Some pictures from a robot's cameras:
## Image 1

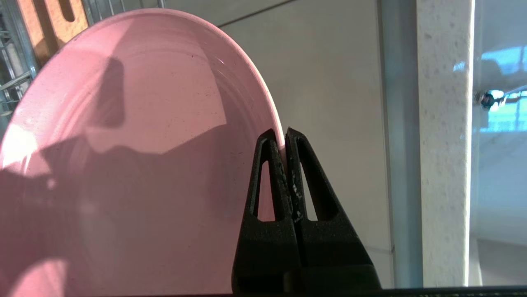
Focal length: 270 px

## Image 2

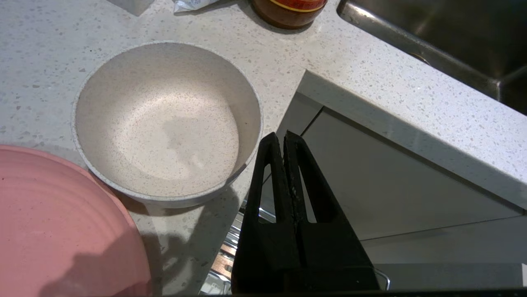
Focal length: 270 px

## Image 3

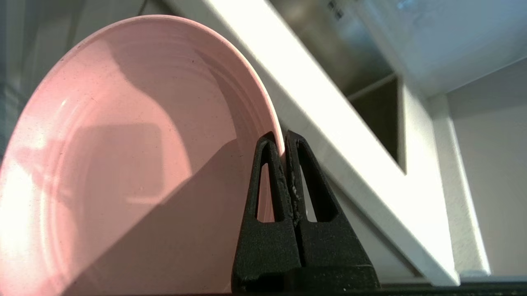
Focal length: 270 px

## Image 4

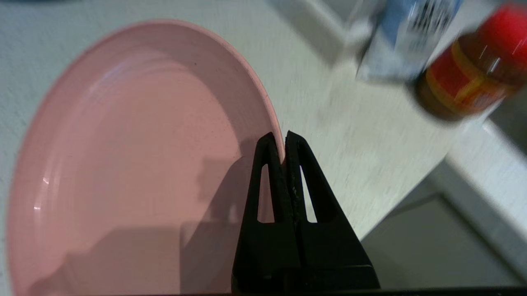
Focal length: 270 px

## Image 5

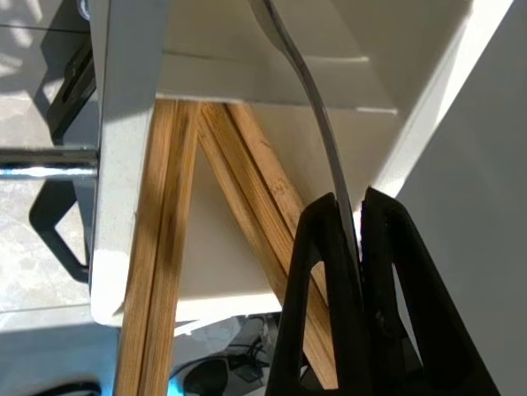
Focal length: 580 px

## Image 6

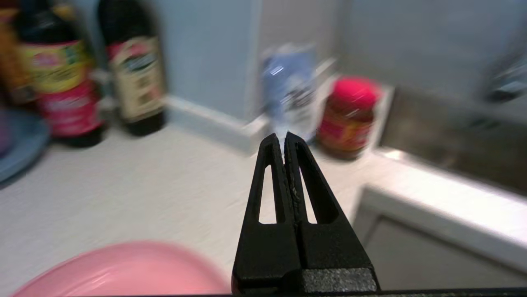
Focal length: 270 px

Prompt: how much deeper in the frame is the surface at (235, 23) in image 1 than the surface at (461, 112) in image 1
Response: Roughly 10.8 centimeters farther from the camera.

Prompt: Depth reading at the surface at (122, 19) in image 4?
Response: Roughly 33.6 centimeters from the viewpoint.

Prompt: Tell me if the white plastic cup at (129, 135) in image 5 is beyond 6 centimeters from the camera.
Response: yes

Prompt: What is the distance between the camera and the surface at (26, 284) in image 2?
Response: 17.3 centimeters, roughly.

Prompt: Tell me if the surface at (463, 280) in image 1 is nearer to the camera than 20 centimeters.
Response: no

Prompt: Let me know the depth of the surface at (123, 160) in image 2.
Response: The surface at (123, 160) in image 2 sits about 20.4 centimeters away.

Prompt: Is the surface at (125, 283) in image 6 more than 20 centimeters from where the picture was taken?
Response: yes

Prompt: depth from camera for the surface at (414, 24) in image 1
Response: Roughly 24.6 centimeters.

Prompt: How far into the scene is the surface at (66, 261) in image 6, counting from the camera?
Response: 25.1 centimeters or so.

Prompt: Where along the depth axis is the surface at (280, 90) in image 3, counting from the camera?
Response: That's 31.9 centimeters.

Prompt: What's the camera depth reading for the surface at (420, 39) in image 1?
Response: Somewhere near 23.9 centimeters.

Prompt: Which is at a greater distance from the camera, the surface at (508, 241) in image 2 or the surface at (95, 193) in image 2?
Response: the surface at (508, 241) in image 2

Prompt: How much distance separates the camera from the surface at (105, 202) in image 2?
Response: 17.4 centimeters, roughly.

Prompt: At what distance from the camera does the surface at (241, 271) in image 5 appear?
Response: Roughly 19.0 centimeters from the viewpoint.

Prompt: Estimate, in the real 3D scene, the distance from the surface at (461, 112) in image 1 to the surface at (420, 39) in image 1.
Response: 7.7 centimeters

